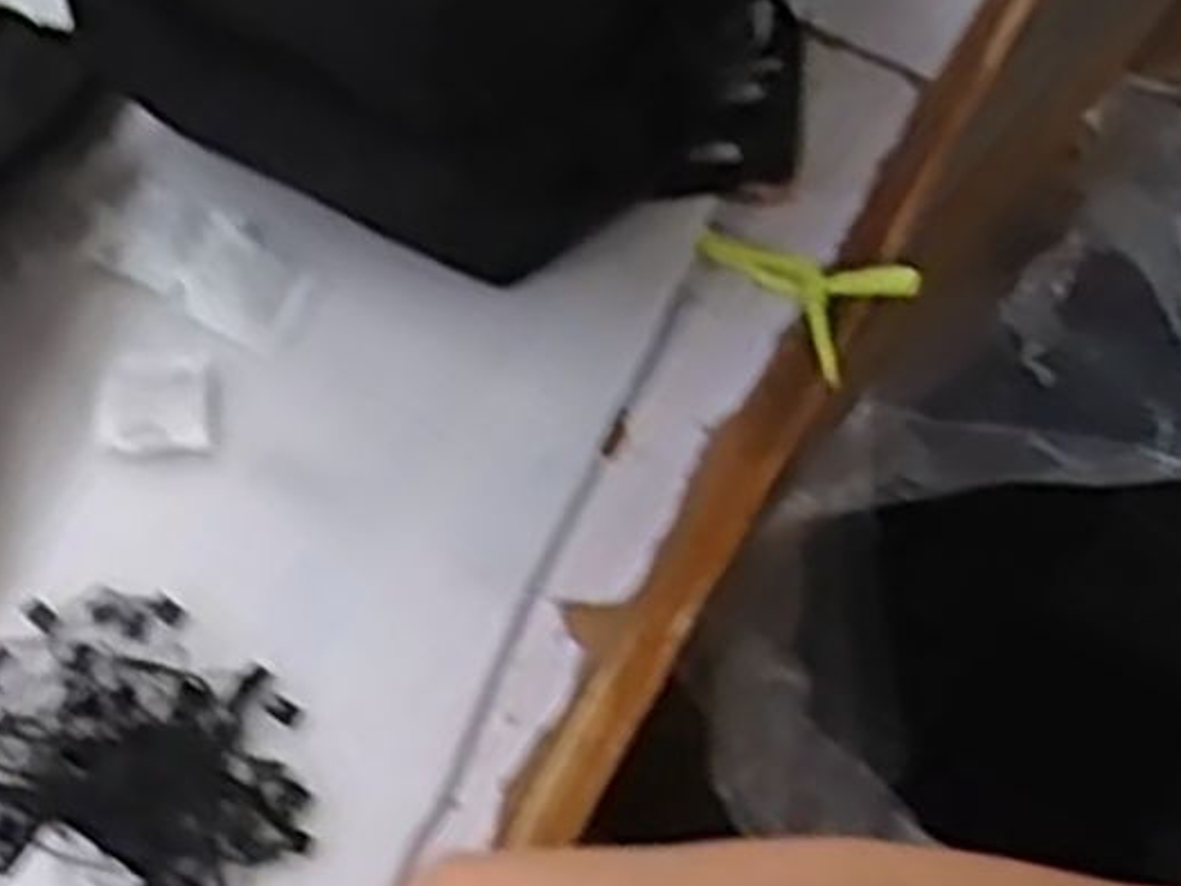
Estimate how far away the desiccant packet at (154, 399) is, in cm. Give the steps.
Edges: (93, 406), (216, 405)
True size ≈ 4.1 cm
Size in the image = √((216 − 93)² + (406 − 405)²) = 123 px
Focal length ≈ 1710 px
Distance = focal length × true size ÷ size in the image = 1710 × 4.1 ÷ 123 = 57.0 cm
